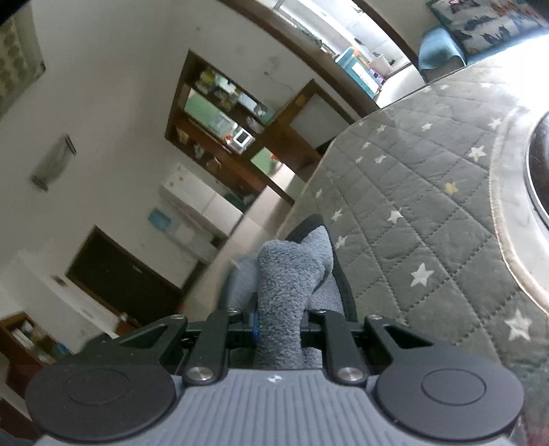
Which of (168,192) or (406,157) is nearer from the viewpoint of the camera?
(406,157)

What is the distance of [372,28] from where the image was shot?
2430 millimetres

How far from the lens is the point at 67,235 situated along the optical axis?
3211 mm

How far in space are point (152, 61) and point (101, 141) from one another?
4.606 ft

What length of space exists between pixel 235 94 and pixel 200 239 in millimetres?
2550

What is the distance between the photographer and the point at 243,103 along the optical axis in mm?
2766

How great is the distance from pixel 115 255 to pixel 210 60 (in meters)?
3.49

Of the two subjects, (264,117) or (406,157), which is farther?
(264,117)

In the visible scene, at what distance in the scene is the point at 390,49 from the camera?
101.02 inches

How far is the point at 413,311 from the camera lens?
209 mm

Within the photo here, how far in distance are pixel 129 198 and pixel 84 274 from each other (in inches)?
63.58

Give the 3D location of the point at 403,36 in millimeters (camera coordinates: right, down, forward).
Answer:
(848, -1319, 1124)

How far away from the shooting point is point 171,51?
85.92 inches

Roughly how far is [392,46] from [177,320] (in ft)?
12.95

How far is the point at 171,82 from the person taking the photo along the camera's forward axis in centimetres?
272.8

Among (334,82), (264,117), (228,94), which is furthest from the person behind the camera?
(228,94)

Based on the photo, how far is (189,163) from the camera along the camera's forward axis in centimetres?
427.8

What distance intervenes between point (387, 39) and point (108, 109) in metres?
3.89

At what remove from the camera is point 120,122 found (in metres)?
3.00

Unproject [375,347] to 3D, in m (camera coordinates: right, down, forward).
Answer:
(0.032, 0.035, 0.071)

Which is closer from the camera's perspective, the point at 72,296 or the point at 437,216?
the point at 437,216

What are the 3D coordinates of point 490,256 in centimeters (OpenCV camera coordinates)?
(19.4, 1.8, 16.7)

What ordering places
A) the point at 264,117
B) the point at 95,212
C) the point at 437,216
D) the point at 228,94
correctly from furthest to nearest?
the point at 95,212, the point at 228,94, the point at 264,117, the point at 437,216
